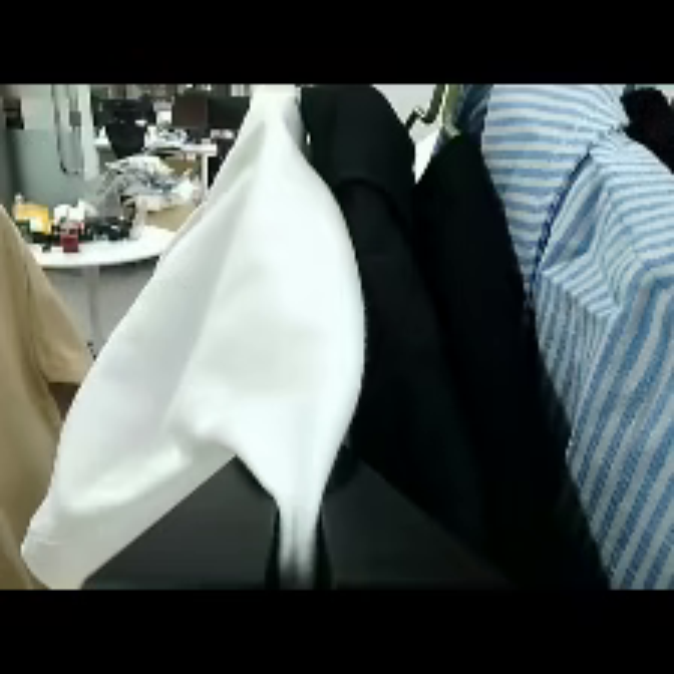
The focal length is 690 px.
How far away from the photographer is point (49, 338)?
91.4 cm
